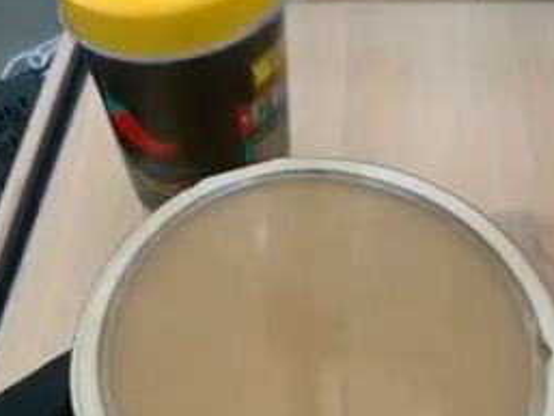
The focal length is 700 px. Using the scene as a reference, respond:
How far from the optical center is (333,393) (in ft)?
0.27

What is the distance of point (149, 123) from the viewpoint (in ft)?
0.50

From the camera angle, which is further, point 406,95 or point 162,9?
point 406,95

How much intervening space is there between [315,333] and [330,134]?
17.2 cm

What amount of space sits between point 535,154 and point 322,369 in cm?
18.2

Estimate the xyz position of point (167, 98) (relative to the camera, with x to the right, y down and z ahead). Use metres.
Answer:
(-0.023, -0.023, 0.147)

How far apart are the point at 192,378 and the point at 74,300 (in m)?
0.14

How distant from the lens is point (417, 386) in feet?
0.27

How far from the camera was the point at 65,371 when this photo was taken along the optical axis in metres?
0.09

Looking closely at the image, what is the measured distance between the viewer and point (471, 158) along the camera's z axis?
0.24 meters

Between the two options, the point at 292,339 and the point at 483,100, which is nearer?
the point at 292,339

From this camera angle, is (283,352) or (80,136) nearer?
(283,352)

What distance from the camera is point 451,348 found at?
8.3cm

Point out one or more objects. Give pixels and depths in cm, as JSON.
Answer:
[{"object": "tan-lidded jar", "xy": [322, 369], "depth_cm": 8.4}]

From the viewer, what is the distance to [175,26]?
0.14m

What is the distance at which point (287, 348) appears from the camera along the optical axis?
85 millimetres

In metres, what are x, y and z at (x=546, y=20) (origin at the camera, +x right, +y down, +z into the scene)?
(0.106, -0.074, 0.283)

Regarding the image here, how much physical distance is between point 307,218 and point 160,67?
6.2 cm
